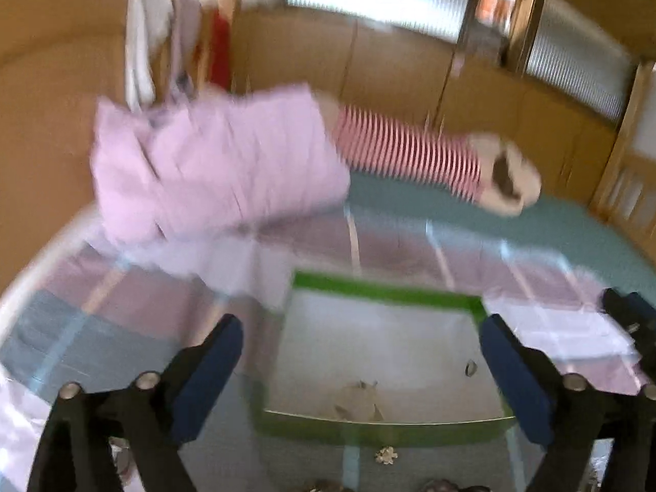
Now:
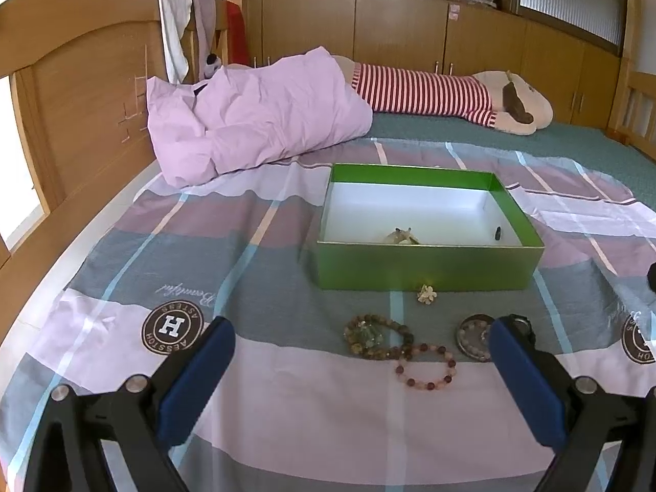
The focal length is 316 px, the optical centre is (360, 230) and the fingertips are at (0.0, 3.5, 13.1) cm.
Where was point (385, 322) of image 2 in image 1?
[337, 488]
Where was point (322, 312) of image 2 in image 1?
[268, 468]
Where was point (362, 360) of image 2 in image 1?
out of view
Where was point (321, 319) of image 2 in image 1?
[267, 477]
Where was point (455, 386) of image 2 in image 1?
out of view
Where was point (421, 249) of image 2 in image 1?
[383, 426]
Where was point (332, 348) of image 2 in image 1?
out of view
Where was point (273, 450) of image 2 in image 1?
out of view
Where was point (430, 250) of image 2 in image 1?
[393, 426]
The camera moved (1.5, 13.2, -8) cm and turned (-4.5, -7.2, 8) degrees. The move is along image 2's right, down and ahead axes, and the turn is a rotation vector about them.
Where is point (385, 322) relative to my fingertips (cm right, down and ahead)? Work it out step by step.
Match in image 1: (337, 488)
Lens distortion: too large to triangulate
Depth by eye ≈ 32.9 cm
Right of the camera ≈ 2.7 cm
Down from the camera ≈ 10.0 cm
Offset = (right, down, depth) - fingertips = (2.7, 10.0, 32.9) - (0.0, 3.5, 13.1) = (2.7, 6.5, 19.8) cm
Between the fingers? no
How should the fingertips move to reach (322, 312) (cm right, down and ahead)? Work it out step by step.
Match in image 1: (268, 468)
Lens distortion: too large to triangulate
Depth by eye ≈ 34.0 cm
Right of the camera ≈ -4.2 cm
Down from the camera ≈ 9.1 cm
Offset = (right, down, depth) - fingertips = (-4.2, 9.1, 34.0) - (0.0, 3.5, 13.1) = (-4.2, 5.6, 20.9) cm
Between the fingers? no
